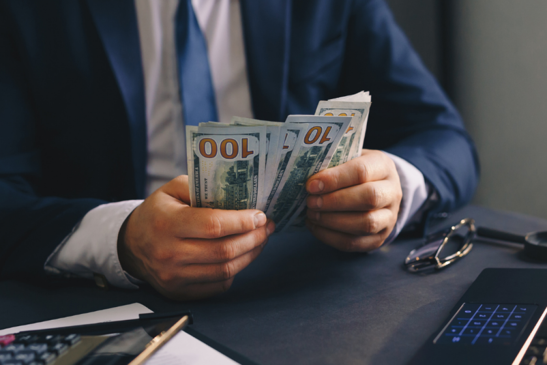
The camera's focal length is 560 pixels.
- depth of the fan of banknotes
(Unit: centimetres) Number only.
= 44.7
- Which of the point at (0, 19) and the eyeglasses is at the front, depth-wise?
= eyeglasses
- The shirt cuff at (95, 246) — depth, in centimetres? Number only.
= 47.8
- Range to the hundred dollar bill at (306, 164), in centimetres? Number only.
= 46.4
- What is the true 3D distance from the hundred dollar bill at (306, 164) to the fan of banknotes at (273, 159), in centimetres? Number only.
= 3.3
